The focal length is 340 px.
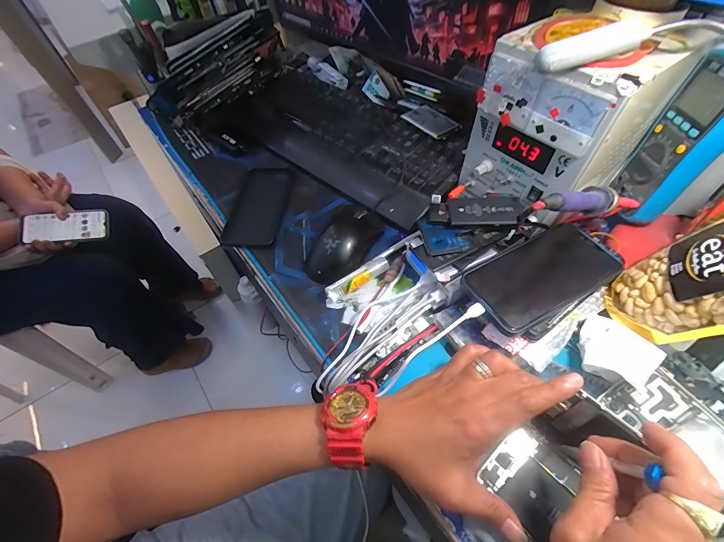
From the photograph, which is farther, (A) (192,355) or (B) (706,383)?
(A) (192,355)

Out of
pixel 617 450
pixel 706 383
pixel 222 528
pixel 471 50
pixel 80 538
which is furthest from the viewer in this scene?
pixel 471 50

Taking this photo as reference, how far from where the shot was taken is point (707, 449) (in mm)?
288

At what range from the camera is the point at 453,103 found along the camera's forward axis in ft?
1.86

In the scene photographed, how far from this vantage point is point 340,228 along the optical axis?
44.7 cm

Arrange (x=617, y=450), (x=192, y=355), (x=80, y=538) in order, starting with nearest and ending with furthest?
(x=617, y=450)
(x=80, y=538)
(x=192, y=355)

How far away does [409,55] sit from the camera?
57.5 cm

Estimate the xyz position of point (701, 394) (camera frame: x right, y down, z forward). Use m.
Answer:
(0.319, 0.116, 0.320)

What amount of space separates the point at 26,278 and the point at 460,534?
3.524 feet

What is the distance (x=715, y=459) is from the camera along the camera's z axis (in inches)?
11.14

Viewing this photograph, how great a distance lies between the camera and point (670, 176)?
375 millimetres

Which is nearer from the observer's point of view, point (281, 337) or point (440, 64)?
point (440, 64)

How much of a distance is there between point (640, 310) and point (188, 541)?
0.59 m

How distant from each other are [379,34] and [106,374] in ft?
4.61

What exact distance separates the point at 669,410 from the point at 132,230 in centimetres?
127.3

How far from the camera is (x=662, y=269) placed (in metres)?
0.32

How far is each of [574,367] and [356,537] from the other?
0.40 meters

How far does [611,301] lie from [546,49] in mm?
257

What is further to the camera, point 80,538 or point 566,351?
point 566,351

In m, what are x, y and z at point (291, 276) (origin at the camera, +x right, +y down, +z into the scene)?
(-0.094, 0.007, 0.452)

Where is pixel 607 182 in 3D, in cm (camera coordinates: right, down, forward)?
(33.4, -12.1, 46.3)

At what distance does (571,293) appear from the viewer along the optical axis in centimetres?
33.8

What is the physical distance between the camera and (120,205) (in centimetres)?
99.2
